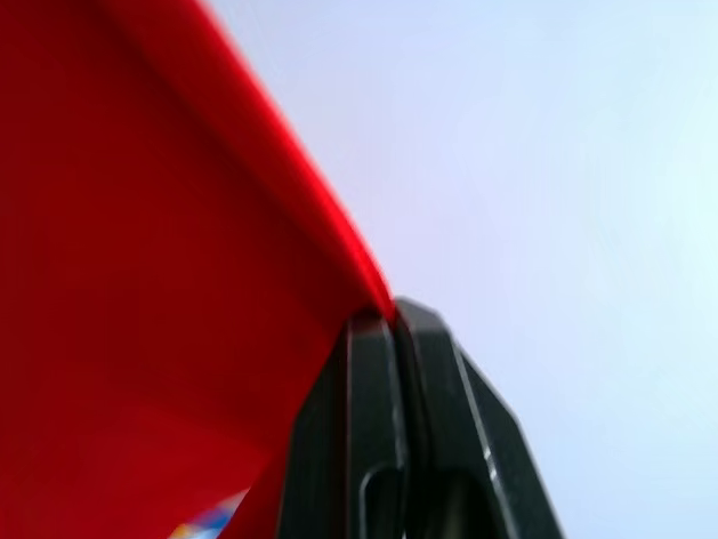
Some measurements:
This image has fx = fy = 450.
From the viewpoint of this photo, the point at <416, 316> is 7.7 centimeters away.
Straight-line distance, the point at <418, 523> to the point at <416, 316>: 3.2 centimeters.
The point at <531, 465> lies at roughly 6.3 centimeters from the camera.
